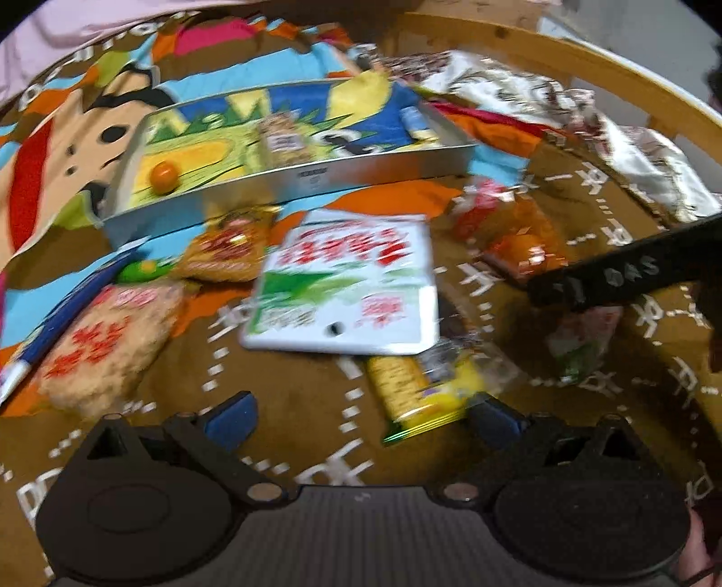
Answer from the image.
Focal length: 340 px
Input: Tell me how far into the scene pixel x=372, y=71 sits, measured from the camera.
Output: 39.6 centimetres
Input: Pixel x=247, y=298 — depth?
Output: 18.8 centimetres
Input: dist pixel x=123, y=197 to pixel x=247, y=298?
Output: 20.4 centimetres
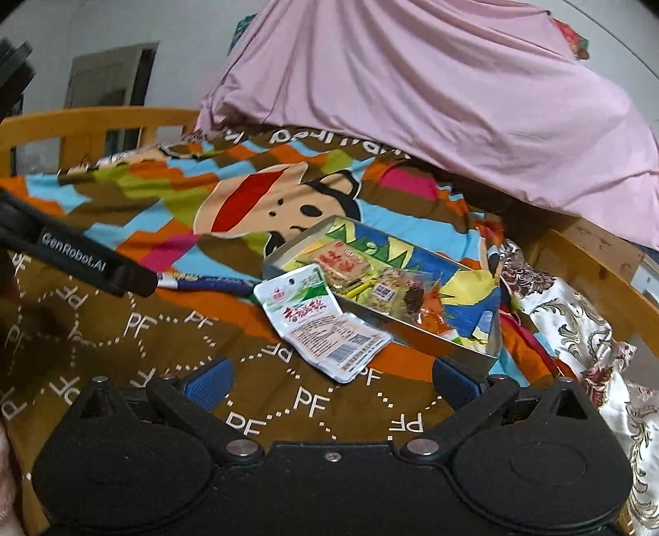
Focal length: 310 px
Input: Tell me how far into the scene pixel x=94, y=401 sits, measured from the camera.
Output: 6.5 centimetres
Input: Pixel x=357, y=58 — depth?
Output: 77.6 centimetres
Input: dist pixel x=379, y=314 to pixel x=94, y=401?
Output: 34.2 centimetres
